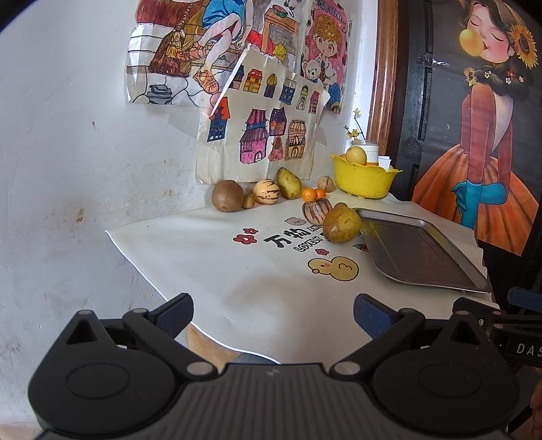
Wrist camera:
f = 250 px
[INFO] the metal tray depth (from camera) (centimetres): 38.0
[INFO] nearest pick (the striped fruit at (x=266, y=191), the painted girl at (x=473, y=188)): striped fruit
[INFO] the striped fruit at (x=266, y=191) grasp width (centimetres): 5.1
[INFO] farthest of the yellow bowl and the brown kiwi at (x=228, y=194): yellow bowl
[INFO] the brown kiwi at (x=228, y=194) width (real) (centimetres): 5.5
